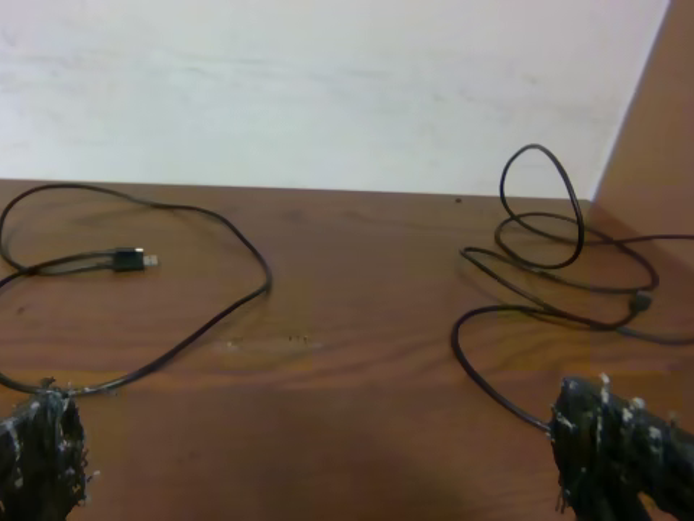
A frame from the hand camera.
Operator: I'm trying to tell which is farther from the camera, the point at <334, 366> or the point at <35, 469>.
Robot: the point at <334, 366>
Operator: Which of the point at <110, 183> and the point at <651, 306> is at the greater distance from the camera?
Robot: the point at <110, 183>
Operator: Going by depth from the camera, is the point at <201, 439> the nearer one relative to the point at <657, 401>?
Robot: yep
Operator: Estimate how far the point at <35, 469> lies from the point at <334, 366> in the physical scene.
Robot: about 10.9 inches
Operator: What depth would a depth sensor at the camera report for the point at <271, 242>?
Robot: about 19.4 inches
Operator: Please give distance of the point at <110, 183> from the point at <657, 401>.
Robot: about 23.7 inches
